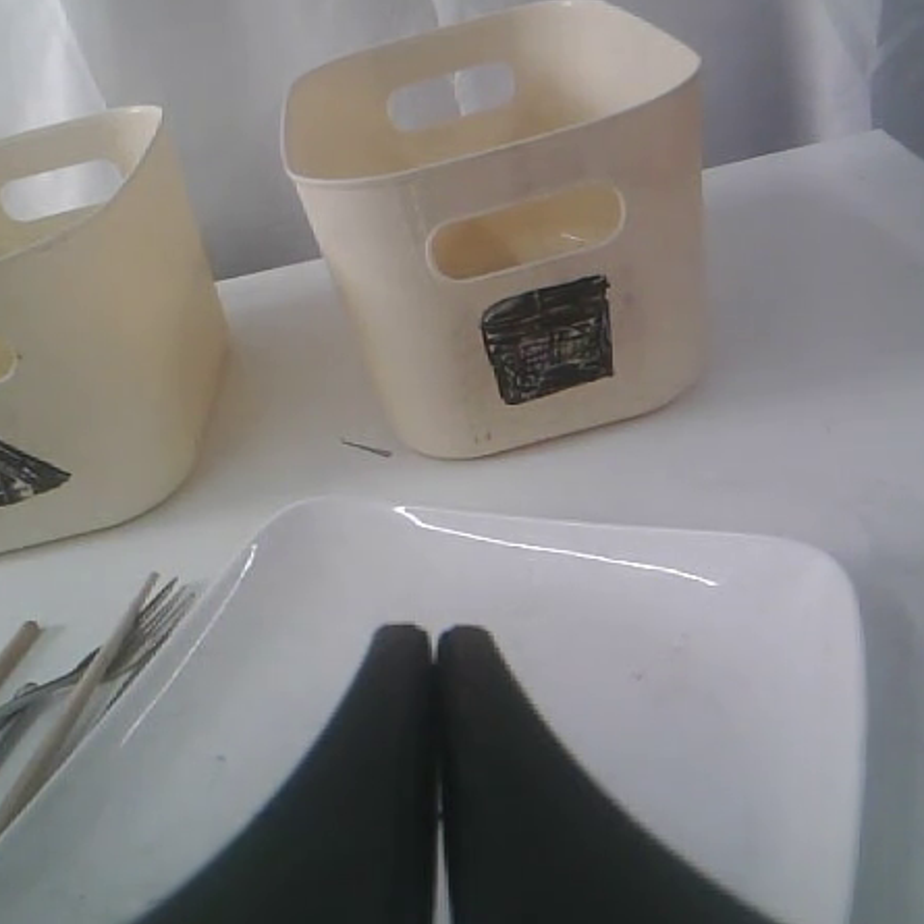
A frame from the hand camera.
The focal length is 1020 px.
Suppose the image is mirrored so that its top and bottom trade places. Is the white plate @ (692, 661) then on the left or right side?
Right

Would cropping away the left half of the photo leave the part of the white plate @ (692, 661) in it?
Yes

